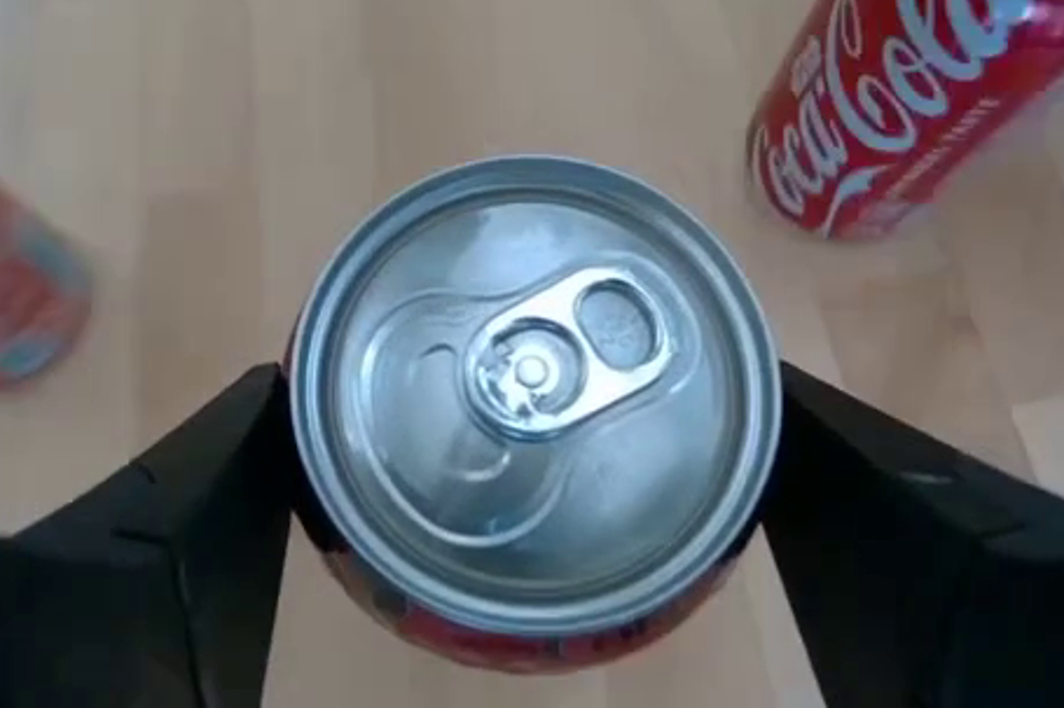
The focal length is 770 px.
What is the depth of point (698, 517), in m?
0.08
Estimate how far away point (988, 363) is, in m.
0.25
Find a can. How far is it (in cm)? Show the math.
Pixel: (532, 365)
Opposite edges: (294, 430), (780, 397)
Size in pixels = √((780 - 294)² + (430 - 397)²) = 487 px
True size ≈ 5.5 cm
Depth = focal length · true size / size in pixels = 770 · 5.5 / 487 = 8.7 cm
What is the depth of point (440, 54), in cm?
30.4
